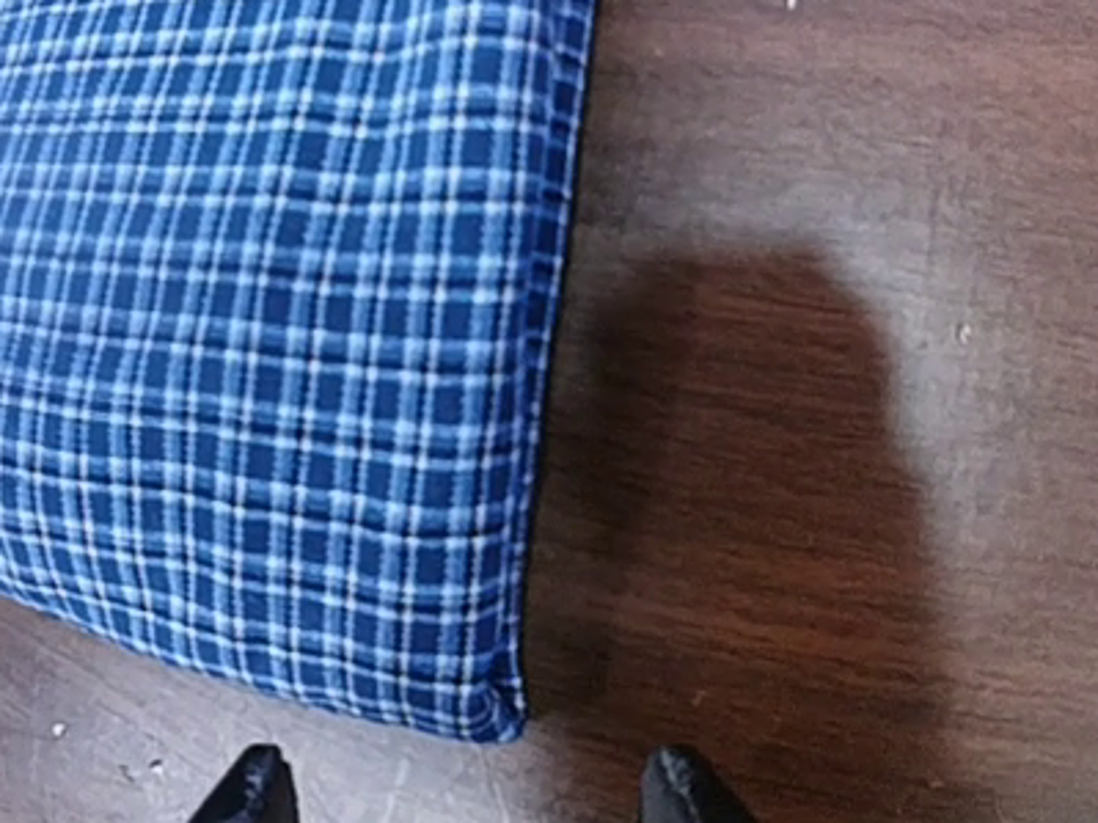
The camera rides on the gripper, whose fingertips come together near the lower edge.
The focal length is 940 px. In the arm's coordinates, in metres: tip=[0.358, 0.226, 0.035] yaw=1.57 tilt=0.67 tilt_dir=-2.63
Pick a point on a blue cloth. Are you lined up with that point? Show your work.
Blue cloth: pixel (94, 125)
Where the gripper would land if lowered vertically: (532, 736)
Gap right in the image ~ -0.057 m
Gap up in the image ~ 0.086 m
Image right, in the arm's axes = (cos(yaw), sin(yaw)) = (cos(1.57), sin(1.57)) = (0.001, 1.000)
Image up, in the arm's axes = (-sin(yaw), cos(yaw)) = (-1.000, 0.001)
Move = gap right * image right + gap up * image up = -0.057 * (0.001, 1.000) + 0.086 * (-1.000, 0.001) = (-0.086, -0.057) m
Goal = tip + move = (0.358, 0.226) + (-0.086, -0.057) = (0.272, 0.169) m
Length of the move = sqrt((-0.086)**2 + (-0.057)**2) = 0.103 m
Lined up (within 0.02 m)? 0.103 >= 0.02, so no
